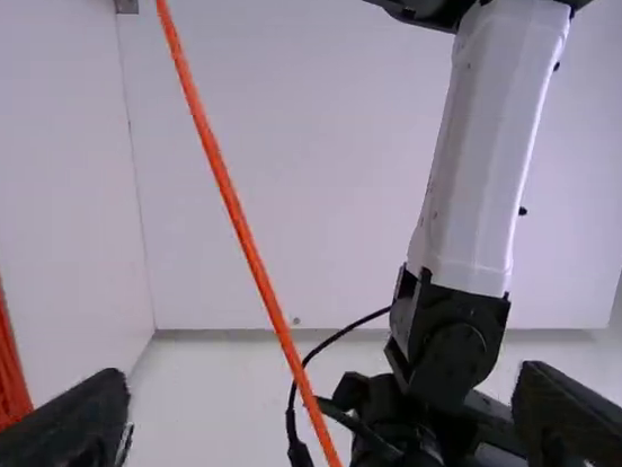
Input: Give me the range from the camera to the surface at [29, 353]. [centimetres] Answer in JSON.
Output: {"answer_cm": 52.3}
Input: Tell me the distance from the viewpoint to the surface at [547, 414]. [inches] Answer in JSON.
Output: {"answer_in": 3.2}
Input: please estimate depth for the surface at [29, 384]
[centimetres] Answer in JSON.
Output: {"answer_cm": 52.1}
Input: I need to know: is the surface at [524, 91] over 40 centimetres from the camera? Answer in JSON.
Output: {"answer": false}
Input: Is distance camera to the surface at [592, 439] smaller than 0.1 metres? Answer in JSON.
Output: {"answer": true}
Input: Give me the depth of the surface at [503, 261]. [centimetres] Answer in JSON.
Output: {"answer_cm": 26.8}
